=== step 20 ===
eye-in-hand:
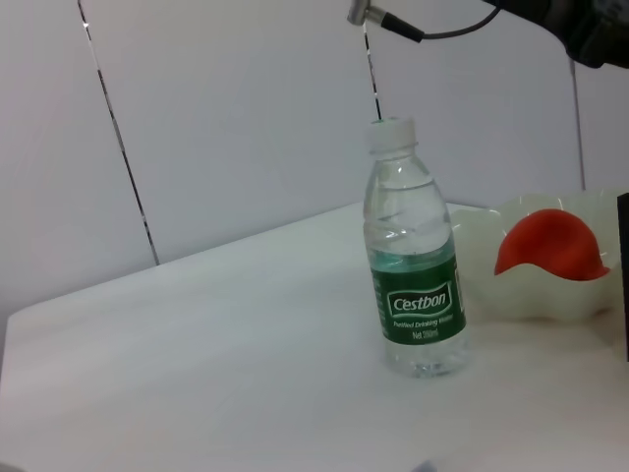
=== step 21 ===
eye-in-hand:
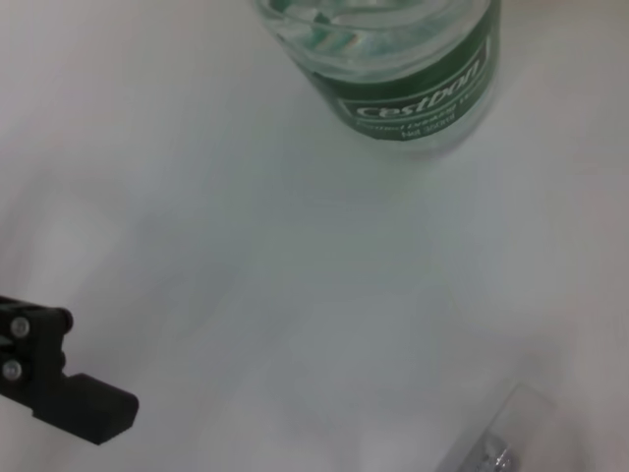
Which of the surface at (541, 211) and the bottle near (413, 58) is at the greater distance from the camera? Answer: surface at (541, 211)
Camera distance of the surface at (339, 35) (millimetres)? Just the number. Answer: 127
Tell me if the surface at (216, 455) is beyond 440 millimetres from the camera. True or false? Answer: False.
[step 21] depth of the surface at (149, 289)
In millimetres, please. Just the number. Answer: 241
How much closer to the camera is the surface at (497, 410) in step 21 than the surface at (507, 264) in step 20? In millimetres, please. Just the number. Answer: 259
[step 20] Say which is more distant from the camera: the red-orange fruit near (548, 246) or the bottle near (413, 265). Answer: red-orange fruit
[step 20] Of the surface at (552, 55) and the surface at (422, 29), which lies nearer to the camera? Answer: surface at (552, 55)
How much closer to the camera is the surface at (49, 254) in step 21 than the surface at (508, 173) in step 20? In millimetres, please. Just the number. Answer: 500
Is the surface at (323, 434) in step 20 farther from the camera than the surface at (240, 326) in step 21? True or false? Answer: True.
